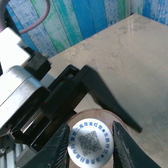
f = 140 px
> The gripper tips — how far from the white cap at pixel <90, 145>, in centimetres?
2
